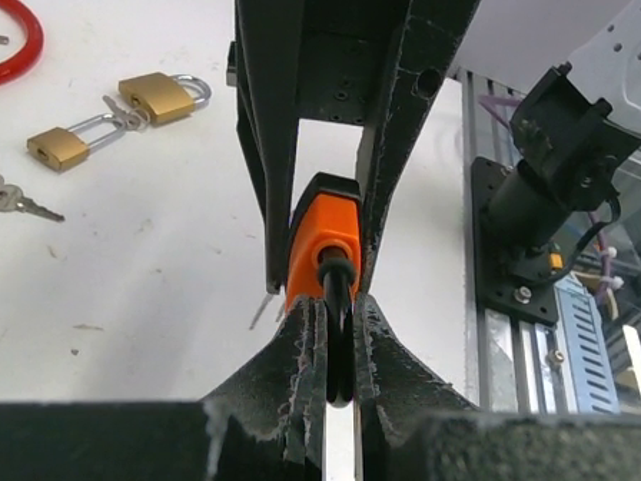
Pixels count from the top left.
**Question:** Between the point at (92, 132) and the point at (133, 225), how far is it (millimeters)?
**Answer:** Roughly 94 millimeters.

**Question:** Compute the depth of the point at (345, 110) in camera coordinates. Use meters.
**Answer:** Roughly 0.225 meters.

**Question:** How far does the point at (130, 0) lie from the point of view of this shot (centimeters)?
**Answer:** Roughly 56.5 centimeters.

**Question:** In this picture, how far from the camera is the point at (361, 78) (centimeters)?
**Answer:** Roughly 20.8 centimeters.

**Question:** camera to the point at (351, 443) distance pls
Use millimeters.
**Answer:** Roughly 313 millimeters.

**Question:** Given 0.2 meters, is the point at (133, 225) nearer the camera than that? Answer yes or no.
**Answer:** No.

